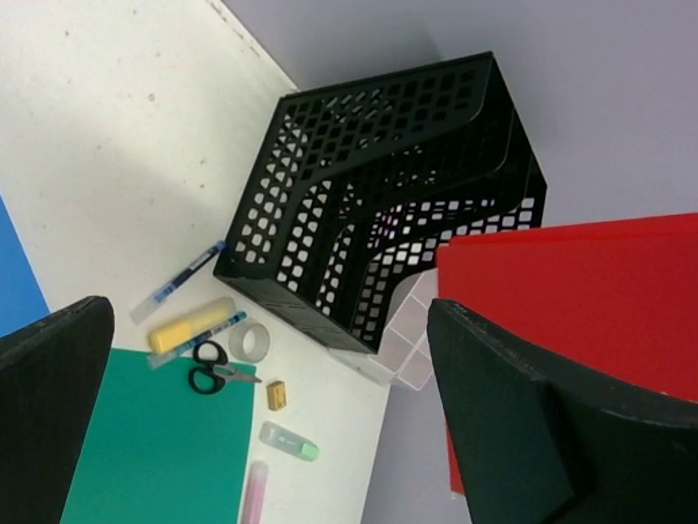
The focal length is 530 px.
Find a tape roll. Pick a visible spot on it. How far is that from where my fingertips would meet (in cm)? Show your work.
Where the fingertips would meet: at (269, 308), depth ≈ 14.9 cm
Tape roll: at (249, 338), depth ≈ 62.9 cm
Forward = object depth − fingertip depth = 62.9 − 14.9 = 48.0 cm
Right of the fingertips ≈ -4.3 cm
Down from the fingertips ≈ 8.9 cm
Total distance = √(forward² + right² + down²) = √(48.0² + (-4.3)² + 8.9²) = 49.0 cm
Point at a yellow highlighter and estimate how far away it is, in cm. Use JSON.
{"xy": [165, 338], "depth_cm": 52.7}
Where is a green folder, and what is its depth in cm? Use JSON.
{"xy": [158, 480], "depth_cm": 53.2}
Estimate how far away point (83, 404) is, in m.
0.129
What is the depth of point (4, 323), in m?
0.410
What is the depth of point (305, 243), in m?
0.655
